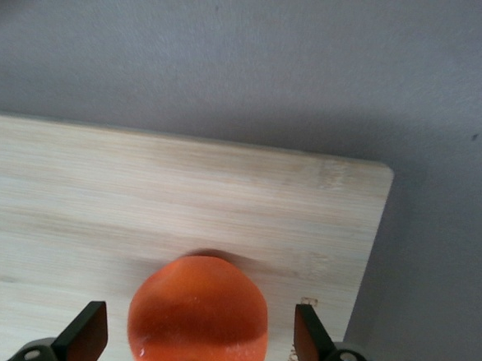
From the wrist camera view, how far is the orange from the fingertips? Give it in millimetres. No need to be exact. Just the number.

19

